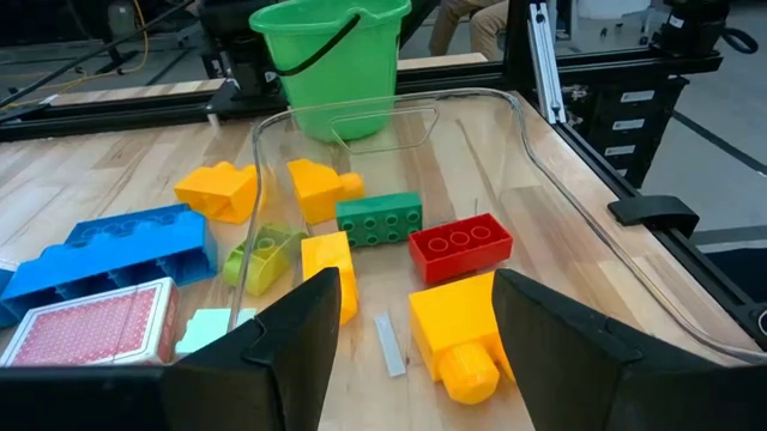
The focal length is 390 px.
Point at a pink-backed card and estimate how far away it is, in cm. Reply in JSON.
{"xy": [104, 328], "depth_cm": 23.9}
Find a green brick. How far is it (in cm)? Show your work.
Location: (379, 219)
Edges: (338, 226), (422, 214)
Apparent size = √((422 - 338)² + (226 - 214)²) = 85 px
True size ≈ 6.2 cm
Distance from the camera = focal length · true size / apparent size = 390 · 6.2 / 85 = 28.4 cm
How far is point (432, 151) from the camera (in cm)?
42.1
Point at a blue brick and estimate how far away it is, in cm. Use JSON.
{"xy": [158, 244], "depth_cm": 28.1}
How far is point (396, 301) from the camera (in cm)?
26.3
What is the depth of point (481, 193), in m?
0.35
